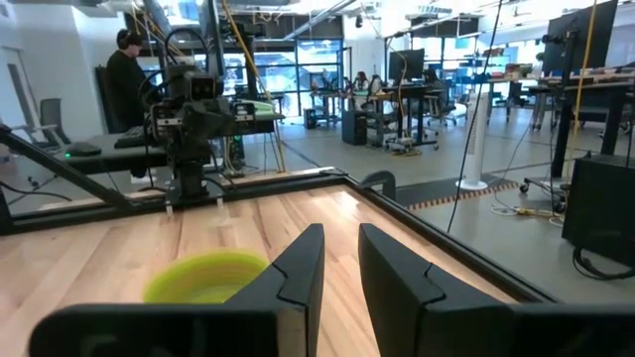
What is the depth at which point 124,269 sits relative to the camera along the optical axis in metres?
0.481

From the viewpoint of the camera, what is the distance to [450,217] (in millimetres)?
2441

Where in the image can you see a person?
[125,73]

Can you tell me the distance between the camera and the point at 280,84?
531.6 centimetres

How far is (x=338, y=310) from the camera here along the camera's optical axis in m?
0.378

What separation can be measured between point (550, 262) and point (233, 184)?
196.0cm

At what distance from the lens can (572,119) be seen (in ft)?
10.017

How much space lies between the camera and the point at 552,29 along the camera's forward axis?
8.587 ft

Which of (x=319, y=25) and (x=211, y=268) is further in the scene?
(x=319, y=25)

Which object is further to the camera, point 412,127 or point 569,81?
point 412,127

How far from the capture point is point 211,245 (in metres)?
0.544

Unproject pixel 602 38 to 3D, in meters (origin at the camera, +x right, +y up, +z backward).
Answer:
(2.123, 1.048, -2.344)

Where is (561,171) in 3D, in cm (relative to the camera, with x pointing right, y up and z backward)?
(224.2, 8.4, -289.0)

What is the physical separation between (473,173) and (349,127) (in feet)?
6.912

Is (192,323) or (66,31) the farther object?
(66,31)

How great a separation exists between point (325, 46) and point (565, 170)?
3.818 meters

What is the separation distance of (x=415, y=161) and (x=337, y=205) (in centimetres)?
336.4

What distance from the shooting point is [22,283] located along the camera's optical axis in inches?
17.94
